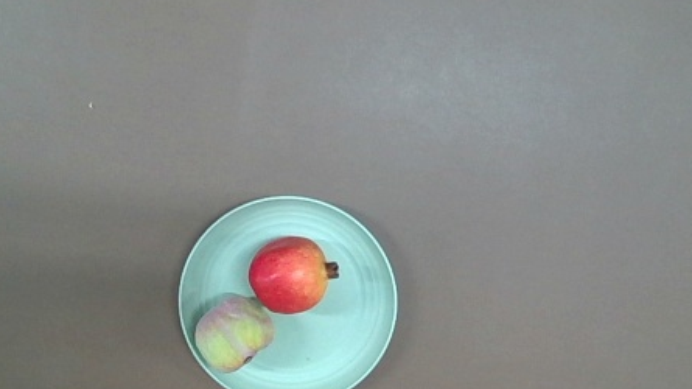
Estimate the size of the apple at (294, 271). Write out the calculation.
Real size ≈ 7.4 cm
Opposite edges: (262, 304), (318, 248)
Size in pixels = √((318 − 262)² + (304 − 248)²) = 79 px
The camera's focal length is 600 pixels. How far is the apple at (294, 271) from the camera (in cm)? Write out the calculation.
Depth = focal length × real size ÷ size in pixels = 600 × 7.4 ÷ 79 = 56.2 cm
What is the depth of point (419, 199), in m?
0.628
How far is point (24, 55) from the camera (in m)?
0.595
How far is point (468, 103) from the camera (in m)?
0.612
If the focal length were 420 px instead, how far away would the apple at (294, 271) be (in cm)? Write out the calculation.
Depth = focal length × real size ÷ size in pixels = 420 × 7.4 ÷ 79 = 39.3 cm
